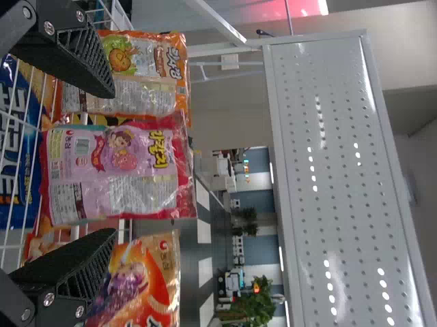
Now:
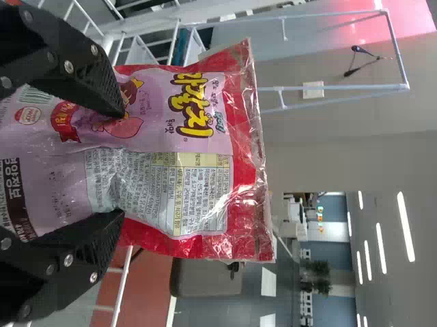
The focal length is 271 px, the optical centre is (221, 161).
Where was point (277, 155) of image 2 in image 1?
[202, 120]
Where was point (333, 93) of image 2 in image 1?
[245, 67]
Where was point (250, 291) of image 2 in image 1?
[188, 241]
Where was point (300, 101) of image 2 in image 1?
[219, 72]
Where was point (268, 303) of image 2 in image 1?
[204, 249]
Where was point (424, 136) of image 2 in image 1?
hidden
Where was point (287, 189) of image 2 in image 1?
[213, 147]
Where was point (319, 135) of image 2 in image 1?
[235, 103]
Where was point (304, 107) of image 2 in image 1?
[222, 78]
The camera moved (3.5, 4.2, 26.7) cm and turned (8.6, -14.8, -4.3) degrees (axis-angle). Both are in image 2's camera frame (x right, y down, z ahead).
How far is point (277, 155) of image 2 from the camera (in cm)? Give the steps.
In image 1: (202, 120)
Lens distortion: small
With the camera's turn undone = (202, 120) rotated by (-8.6, 14.8, 4.3) degrees = (274, 162)
Disparity in y = 162 − 155 = 7 px, too small to triangulate
Estimated depth ≈ 164.3 cm
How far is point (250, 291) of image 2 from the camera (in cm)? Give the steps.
In image 1: (188, 241)
Lens distortion: small
With the camera's turn undone = (188, 241) rotated by (-8.6, 14.8, 4.3) degrees = (251, 287)
Disparity in y = 287 − 291 = -4 px, too small to triangulate
Estimated depth ≈ 472.8 cm
